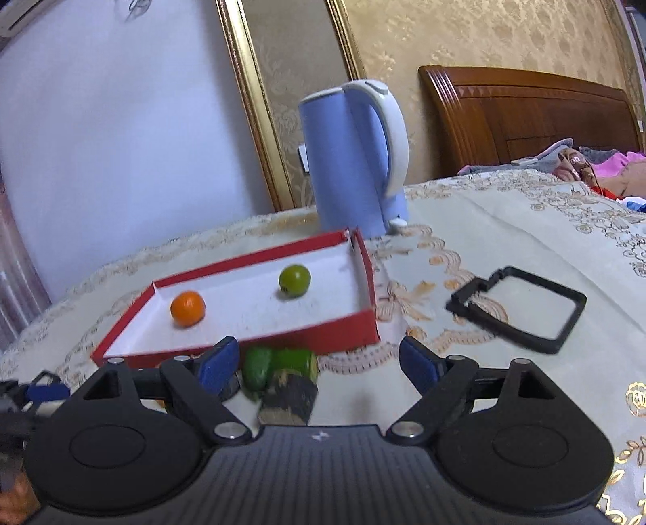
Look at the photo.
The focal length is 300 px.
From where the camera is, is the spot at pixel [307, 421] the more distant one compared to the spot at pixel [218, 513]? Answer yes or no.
Yes.
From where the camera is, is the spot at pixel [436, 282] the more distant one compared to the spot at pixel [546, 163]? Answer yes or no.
No.
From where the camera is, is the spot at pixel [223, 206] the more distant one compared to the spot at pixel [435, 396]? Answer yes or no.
Yes.
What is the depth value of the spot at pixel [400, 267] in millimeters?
Around 334 mm.
